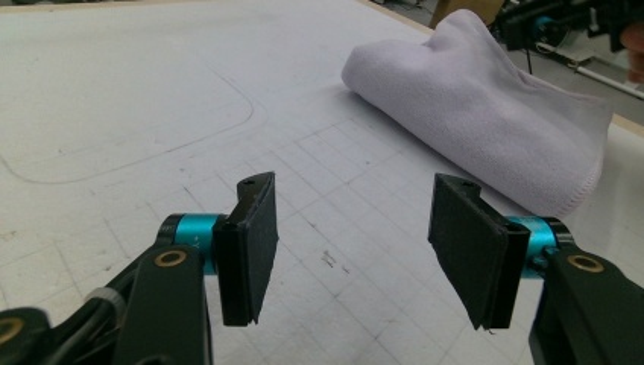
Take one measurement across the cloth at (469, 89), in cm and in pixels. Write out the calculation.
Actual size ≈ 17.0 cm
Endpoints: (398, 40), (598, 178)
Size in pixels = √((598 - 398)² + (178 - 40)²) = 243 px
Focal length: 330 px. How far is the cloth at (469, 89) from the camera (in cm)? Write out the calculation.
Distance = focal length × actual size / size in pixels = 330 × 17.0 / 243 = 23.1 cm
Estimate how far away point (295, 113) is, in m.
0.250
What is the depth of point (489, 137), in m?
0.215
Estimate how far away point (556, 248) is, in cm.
7.3
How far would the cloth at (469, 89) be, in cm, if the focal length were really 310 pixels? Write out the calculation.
Distance = focal length × actual size / size in pixels = 310 × 17.0 / 243 = 21.7 cm
